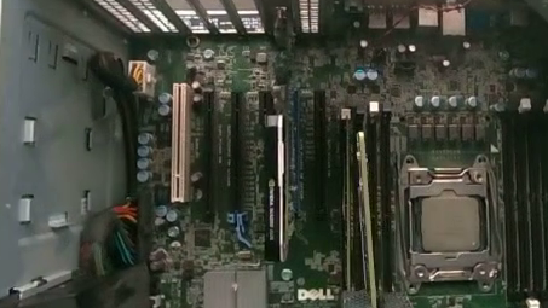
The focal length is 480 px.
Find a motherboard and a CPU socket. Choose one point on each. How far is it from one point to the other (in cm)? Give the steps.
Motherboard: at (265, 274), depth ~ 34.7 cm
CPU socket: at (450, 238), depth ~ 35.5 cm
Gap across the image ~ 13.8 cm
Depth gap = 35.5 - 34.7 = 0.8 cm
Straight-line distance = sqrt(gap across the image**2 + depth gap**2) = sqrt(13.8**2 + 0.8**2) = 13.8 cm
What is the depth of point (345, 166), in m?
0.360
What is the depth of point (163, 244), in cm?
35.0
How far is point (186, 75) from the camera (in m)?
0.360
